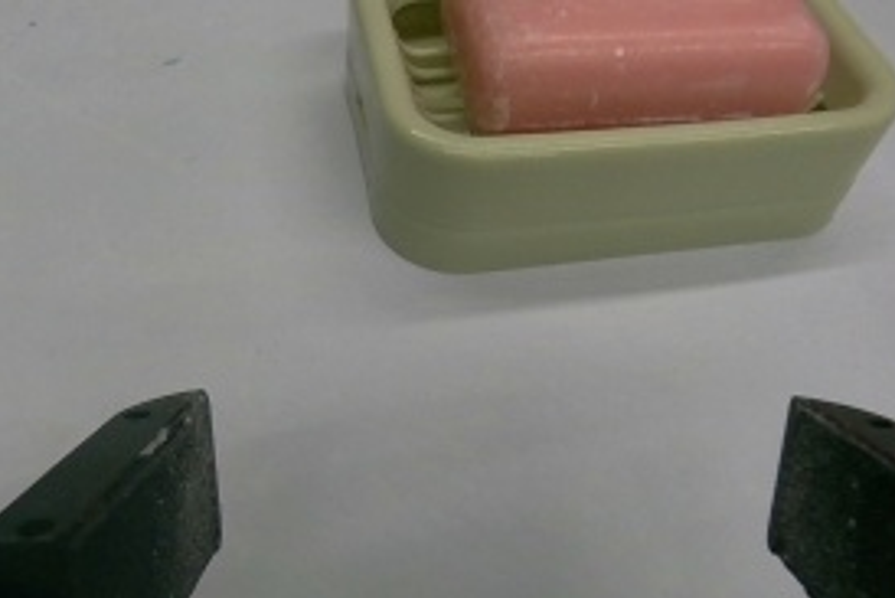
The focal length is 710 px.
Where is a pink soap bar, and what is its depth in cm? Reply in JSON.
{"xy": [569, 63], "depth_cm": 14.4}
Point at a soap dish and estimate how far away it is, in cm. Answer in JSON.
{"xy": [524, 200], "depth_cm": 15.2}
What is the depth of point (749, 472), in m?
0.15
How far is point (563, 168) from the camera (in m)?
0.15
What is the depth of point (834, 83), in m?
0.17
